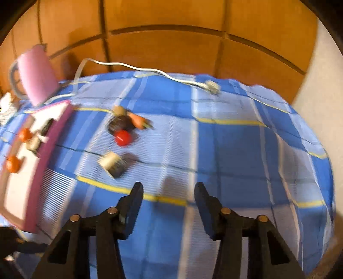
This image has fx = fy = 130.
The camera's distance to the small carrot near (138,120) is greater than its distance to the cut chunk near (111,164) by 64 mm.
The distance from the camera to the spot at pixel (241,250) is 41 mm.
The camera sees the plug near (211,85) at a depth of 286 mm.
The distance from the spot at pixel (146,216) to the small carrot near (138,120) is 150 mm.
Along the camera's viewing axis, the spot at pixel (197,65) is 354 mm out.
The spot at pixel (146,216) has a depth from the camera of 139 mm.
